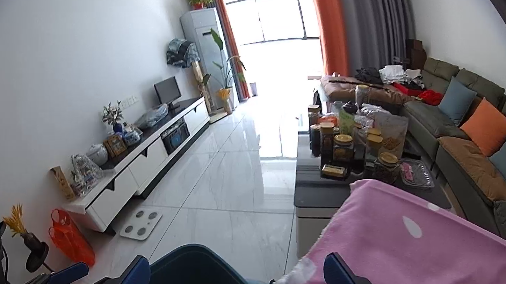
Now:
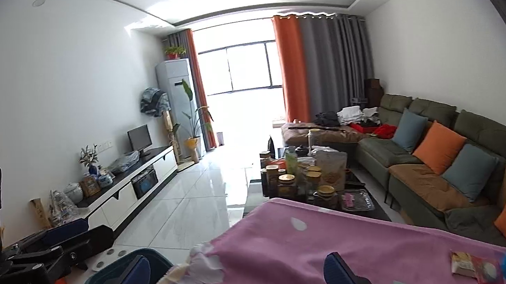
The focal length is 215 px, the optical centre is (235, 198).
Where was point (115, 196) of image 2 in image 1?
[144, 153]
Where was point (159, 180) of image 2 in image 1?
[190, 133]
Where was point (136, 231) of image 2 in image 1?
[167, 188]
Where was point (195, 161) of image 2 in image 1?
[228, 112]
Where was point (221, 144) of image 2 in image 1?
[254, 95]
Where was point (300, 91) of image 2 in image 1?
[339, 44]
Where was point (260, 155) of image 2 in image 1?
[309, 109]
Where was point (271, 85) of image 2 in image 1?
[305, 36]
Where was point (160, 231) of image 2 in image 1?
[194, 189]
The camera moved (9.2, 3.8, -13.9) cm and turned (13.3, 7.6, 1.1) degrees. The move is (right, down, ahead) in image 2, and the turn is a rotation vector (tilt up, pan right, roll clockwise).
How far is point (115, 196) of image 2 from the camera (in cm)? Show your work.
Match in image 1: (144, 153)
Lens distortion: too large to triangulate
Depth by eye: about 172.3 cm
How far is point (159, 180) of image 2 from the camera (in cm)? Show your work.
Match in image 1: (190, 133)
Lens distortion: small
With the camera's turn undone = (190, 133) rotated by (-13.3, -7.6, -1.1) degrees = (161, 185)
Disparity in y = 185 - 180 = 5 px, too small to triangulate
Depth by eye: about 249.9 cm
